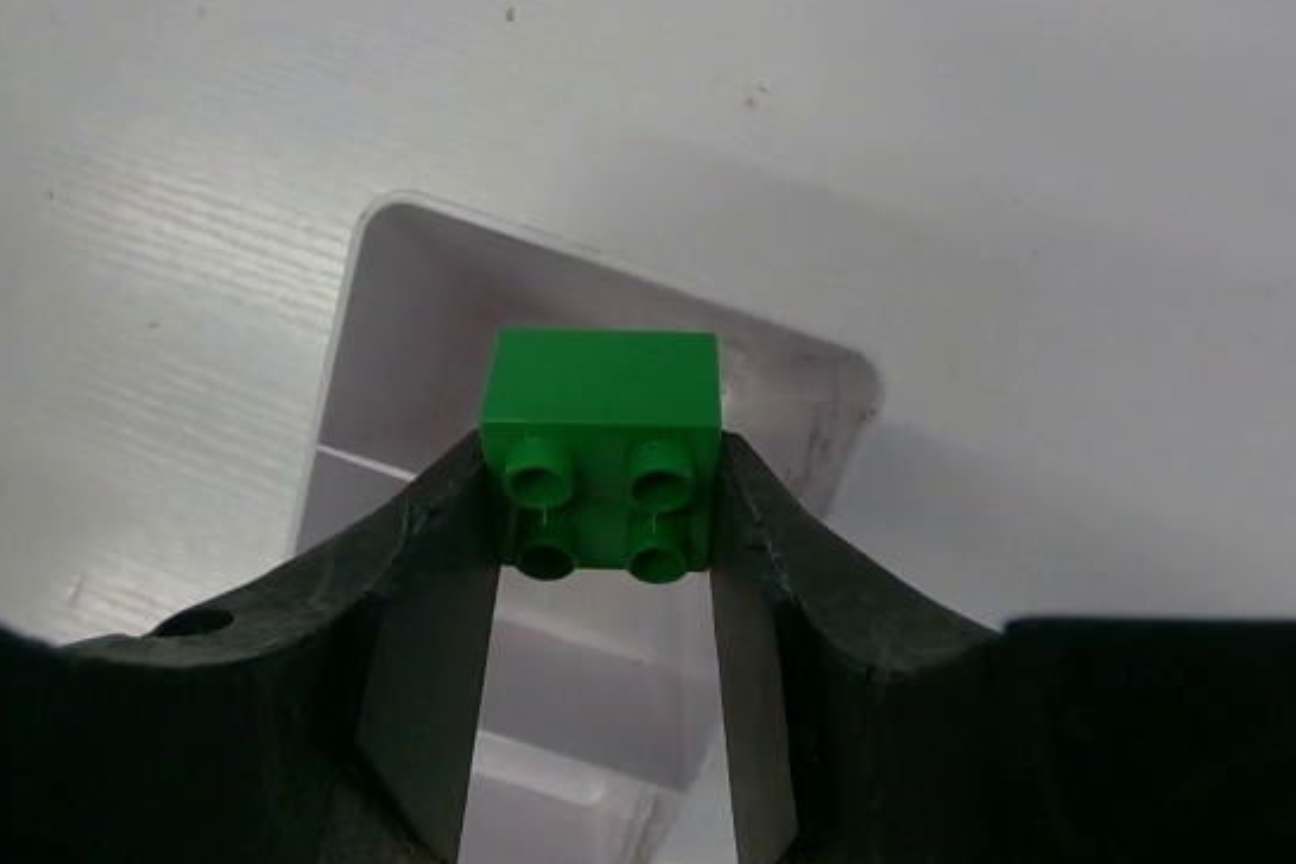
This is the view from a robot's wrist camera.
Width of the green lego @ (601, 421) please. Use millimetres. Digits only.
33
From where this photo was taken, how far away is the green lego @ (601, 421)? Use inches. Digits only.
5
